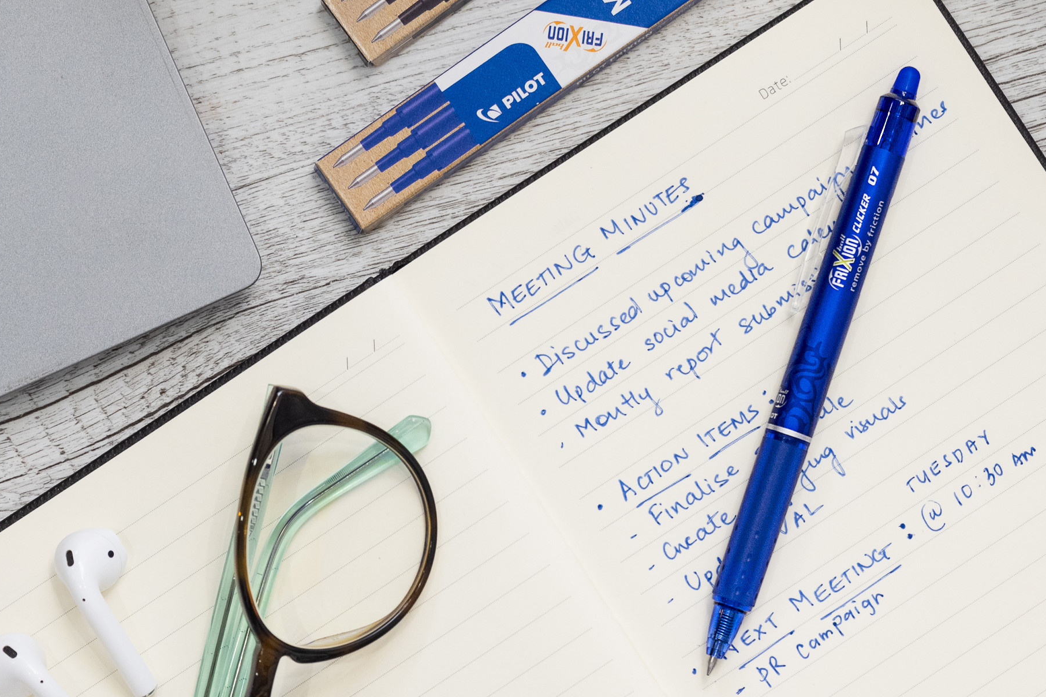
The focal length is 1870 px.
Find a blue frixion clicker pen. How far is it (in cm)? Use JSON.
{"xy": [811, 363], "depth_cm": 42.0}
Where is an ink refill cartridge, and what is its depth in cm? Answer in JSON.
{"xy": [541, 58], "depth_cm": 43.6}
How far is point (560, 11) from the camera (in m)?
0.438
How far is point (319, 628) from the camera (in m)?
0.422
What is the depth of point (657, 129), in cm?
43.5
